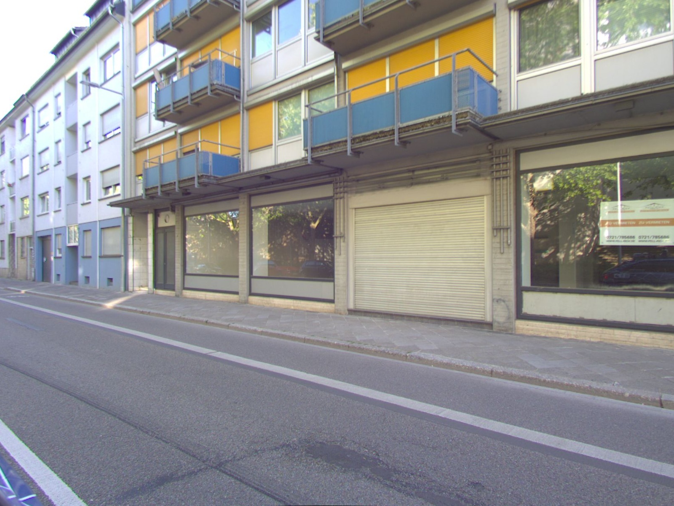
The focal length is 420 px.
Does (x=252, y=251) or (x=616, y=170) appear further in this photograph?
(x=252, y=251)

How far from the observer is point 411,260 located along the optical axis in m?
9.36

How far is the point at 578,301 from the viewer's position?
7.30 m

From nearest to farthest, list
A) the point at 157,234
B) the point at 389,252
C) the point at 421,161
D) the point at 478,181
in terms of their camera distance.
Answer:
the point at 478,181, the point at 421,161, the point at 389,252, the point at 157,234

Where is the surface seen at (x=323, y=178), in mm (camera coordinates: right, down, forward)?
(-352, -1879, 10929)

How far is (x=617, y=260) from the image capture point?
17973 mm

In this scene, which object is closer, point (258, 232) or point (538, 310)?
point (538, 310)

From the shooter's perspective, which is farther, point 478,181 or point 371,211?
point 371,211

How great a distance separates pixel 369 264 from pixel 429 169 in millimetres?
2553

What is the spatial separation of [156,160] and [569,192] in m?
14.9

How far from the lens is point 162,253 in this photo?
16.6 metres

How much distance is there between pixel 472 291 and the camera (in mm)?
8454

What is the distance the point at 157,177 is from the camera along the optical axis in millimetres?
13936

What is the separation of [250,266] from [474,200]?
7.30m

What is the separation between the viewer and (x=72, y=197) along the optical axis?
2459 centimetres

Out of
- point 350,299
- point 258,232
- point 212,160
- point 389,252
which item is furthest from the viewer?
point 258,232

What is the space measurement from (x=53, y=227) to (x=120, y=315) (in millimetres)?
17506

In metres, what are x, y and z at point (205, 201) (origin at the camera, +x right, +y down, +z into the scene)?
(-4.62, -1.74, 14.62)

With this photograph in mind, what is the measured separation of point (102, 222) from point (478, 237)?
18852mm

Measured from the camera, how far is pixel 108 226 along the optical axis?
20067 mm

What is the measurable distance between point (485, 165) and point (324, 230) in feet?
45.7

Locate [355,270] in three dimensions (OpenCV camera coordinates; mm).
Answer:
(446, 411, 10376)

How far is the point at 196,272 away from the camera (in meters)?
16.1
